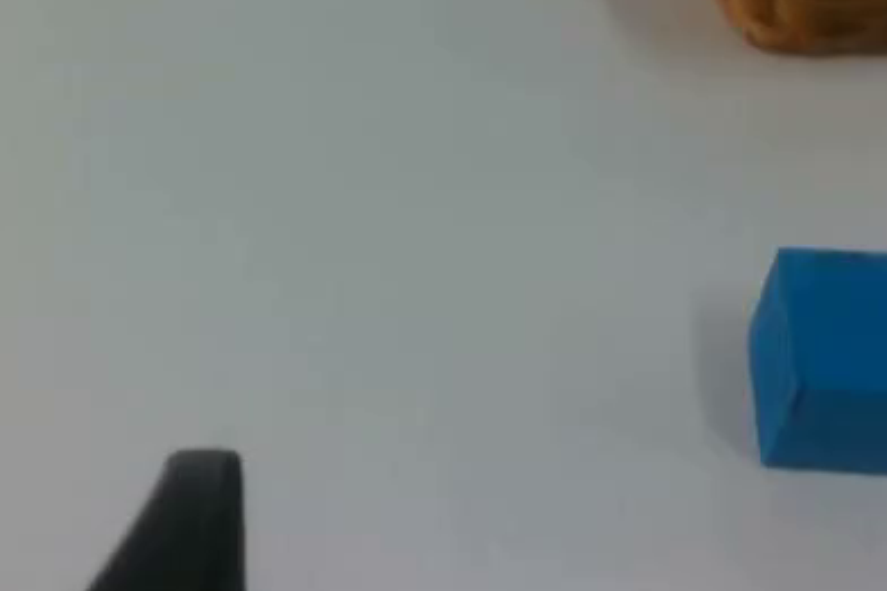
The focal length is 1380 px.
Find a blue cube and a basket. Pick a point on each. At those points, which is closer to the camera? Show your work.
Blue cube: at (860, 361), depth ≈ 39.6 cm
Basket: at (815, 1), depth ≈ 48.2 cm
Compare the depths: 39.6 < 48.2
Closer: blue cube
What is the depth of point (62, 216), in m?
0.507
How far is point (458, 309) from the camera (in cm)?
47.2
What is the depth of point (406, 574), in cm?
41.2
